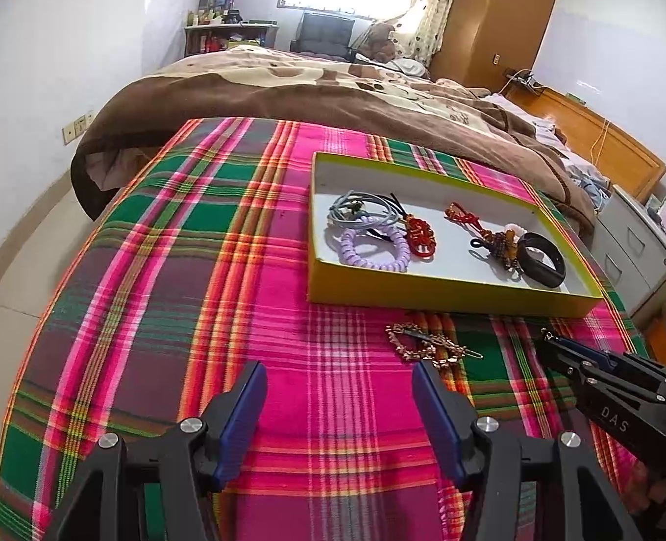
sensor-to-pixel x=145, y=118 distance (centimetres) = 56
sensor-to-pixel x=169, y=336 distance (centimetres) = 14
sensor-to-pixel x=397, y=440 distance (centimetres) = 13
sensor-to-pixel x=163, y=65 distance (centimetres) = 161
sensor-to-pixel x=574, y=192 distance (centimetres) = 81
sensor-to-pixel x=442, y=369 distance (centimetres) = 16
3D distance between pixel x=545, y=136 and pixel x=397, y=440 (centimetres) = 177
